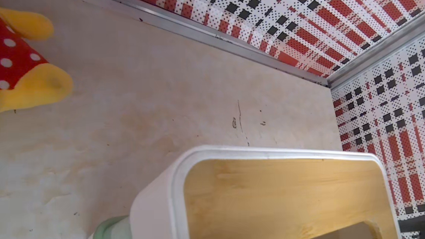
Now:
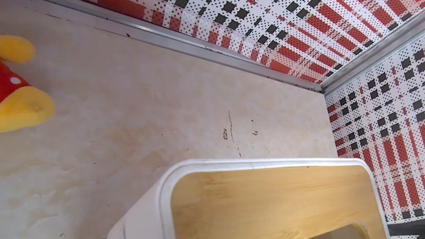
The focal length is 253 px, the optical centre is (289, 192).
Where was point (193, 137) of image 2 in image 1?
[204, 124]
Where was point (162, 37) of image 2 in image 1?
[174, 23]
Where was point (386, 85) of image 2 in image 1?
[392, 81]
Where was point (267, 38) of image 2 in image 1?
[276, 29]
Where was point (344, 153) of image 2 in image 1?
[349, 147]
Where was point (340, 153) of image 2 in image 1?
[344, 147]
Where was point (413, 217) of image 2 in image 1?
[416, 212]
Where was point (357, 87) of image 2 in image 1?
[364, 82]
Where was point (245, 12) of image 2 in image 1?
[257, 2]
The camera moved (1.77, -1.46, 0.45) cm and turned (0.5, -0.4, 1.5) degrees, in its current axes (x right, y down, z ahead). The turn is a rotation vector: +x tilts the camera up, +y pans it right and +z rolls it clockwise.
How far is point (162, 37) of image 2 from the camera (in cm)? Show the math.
Same point in image 1: (174, 23)
Lens distortion: small, but non-square pixels can throw off triangulation
Depth by eye ≈ 46.7 cm
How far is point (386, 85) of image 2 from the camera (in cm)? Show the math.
Same point in image 1: (392, 81)
Lens distortion: small, but non-square pixels can throw off triangulation
Depth by eye ≈ 70.7 cm
